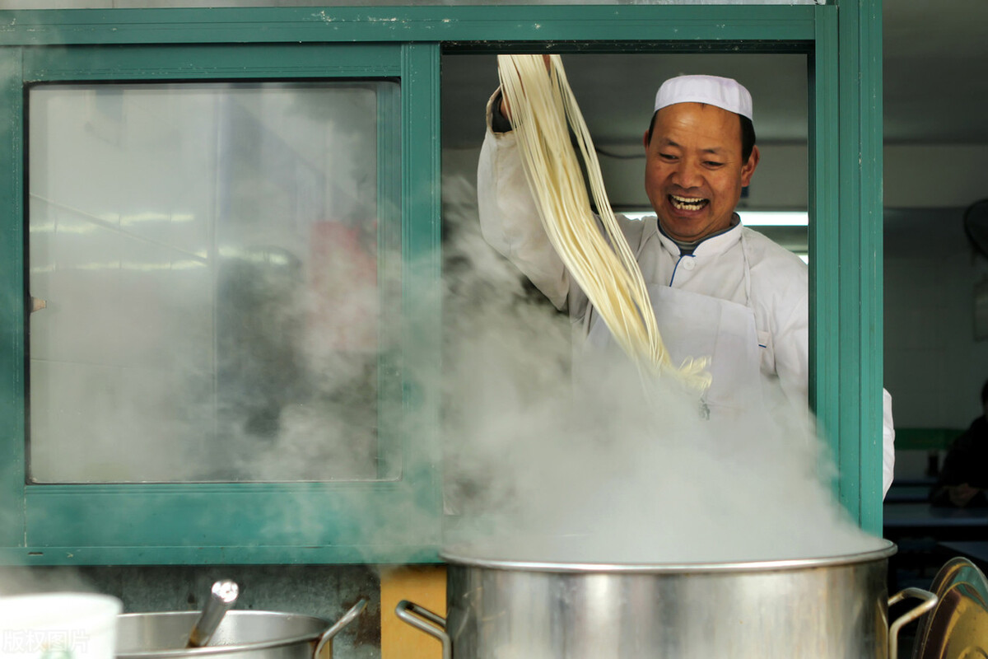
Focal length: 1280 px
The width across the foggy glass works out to 2 ft.
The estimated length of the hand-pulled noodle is 2 ft.
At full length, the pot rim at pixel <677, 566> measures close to 2 ft.
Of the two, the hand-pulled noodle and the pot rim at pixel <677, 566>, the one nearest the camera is the pot rim.
